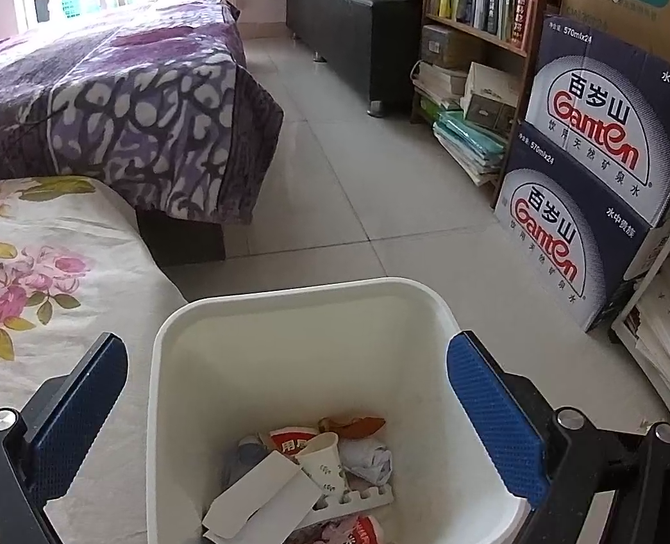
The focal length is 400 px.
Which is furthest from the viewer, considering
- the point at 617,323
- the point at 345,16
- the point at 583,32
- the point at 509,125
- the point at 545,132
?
the point at 345,16

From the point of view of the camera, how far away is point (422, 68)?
1037 mm

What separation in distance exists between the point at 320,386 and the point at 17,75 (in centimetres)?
74.6

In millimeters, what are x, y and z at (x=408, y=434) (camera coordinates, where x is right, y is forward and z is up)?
(78, 380, -168)

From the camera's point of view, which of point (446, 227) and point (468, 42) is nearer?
point (446, 227)

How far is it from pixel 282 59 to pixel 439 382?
182.4cm

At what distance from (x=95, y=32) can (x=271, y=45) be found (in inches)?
54.23

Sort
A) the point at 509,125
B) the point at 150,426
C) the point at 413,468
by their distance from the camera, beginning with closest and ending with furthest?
the point at 150,426 < the point at 413,468 < the point at 509,125

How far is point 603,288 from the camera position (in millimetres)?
574

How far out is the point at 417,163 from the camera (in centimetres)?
101.8

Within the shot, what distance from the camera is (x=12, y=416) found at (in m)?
0.057

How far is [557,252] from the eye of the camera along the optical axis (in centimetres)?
67.6

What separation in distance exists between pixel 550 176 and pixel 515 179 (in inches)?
4.24

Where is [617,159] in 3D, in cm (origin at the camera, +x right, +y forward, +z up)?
(46.8, 50.5, 16.4)

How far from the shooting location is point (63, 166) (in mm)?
453

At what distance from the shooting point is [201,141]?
0.480m

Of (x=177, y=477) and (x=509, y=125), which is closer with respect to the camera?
(x=177, y=477)

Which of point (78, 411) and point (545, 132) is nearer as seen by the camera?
point (78, 411)

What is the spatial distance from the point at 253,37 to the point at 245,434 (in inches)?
92.50

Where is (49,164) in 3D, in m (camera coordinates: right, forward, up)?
(-0.410, 0.445, 0.147)

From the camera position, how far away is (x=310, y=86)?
1.434m

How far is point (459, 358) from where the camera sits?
0.341ft

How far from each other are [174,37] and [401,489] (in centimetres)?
81.5
